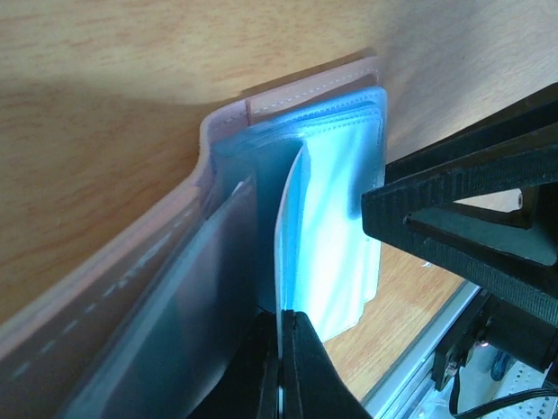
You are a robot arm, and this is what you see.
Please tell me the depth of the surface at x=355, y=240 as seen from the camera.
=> About 0.133 m from the camera.
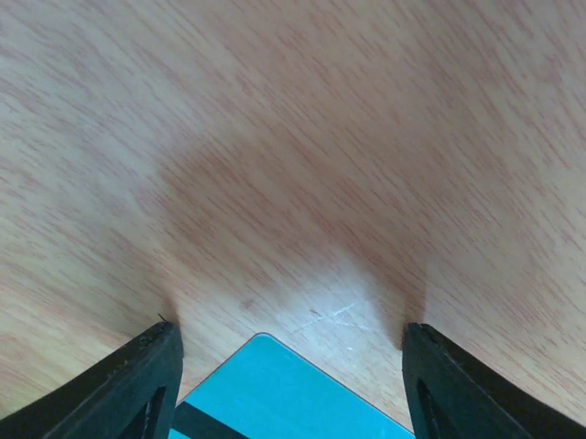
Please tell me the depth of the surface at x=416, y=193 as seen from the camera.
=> About 0.079 m from the camera.
